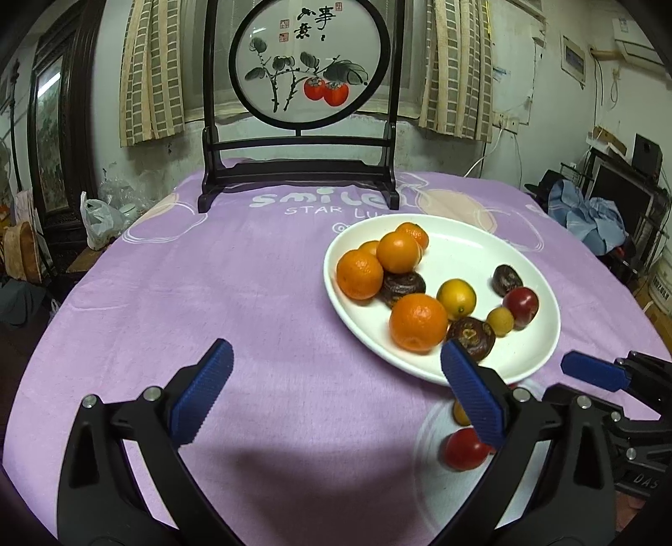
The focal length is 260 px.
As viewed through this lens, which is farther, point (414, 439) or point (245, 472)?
point (414, 439)

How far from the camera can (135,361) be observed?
0.161 meters

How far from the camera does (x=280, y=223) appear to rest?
358 mm

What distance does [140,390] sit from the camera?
0.466ft

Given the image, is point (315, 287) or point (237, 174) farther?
point (237, 174)

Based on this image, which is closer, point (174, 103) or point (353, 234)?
point (353, 234)

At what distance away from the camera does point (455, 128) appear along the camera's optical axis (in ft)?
2.602

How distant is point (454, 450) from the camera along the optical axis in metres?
0.116

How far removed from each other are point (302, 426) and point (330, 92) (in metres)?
0.453

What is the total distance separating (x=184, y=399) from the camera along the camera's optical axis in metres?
0.064

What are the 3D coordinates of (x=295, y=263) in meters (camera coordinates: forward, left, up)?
(0.288, 0.045, 0.003)

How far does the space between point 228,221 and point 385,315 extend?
0.269m

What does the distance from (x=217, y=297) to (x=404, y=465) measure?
0.219 metres

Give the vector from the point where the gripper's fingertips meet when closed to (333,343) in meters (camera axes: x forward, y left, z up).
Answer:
(0.074, 0.002, -0.028)

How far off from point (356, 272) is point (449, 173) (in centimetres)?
110.9

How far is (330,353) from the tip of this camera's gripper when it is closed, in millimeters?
76

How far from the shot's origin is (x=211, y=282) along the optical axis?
0.251 metres

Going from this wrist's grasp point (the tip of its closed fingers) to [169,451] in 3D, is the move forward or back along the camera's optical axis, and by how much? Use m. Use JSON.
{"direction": "back", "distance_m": 0.089}

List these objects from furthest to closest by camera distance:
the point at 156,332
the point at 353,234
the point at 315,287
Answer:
1. the point at 353,234
2. the point at 315,287
3. the point at 156,332

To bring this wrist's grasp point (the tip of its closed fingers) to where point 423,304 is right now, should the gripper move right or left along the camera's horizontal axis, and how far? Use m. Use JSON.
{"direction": "right", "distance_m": 0.063}

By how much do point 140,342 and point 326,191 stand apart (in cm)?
39.0

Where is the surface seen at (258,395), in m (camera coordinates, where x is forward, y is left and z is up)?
(0.162, 0.055, -0.092)

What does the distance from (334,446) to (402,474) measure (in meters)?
0.049

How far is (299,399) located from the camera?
163 mm

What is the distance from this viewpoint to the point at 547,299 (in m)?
0.211

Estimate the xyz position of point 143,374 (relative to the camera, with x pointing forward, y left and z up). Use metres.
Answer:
(0.155, 0.159, -0.089)

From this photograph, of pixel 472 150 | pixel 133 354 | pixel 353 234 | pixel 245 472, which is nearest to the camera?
pixel 245 472
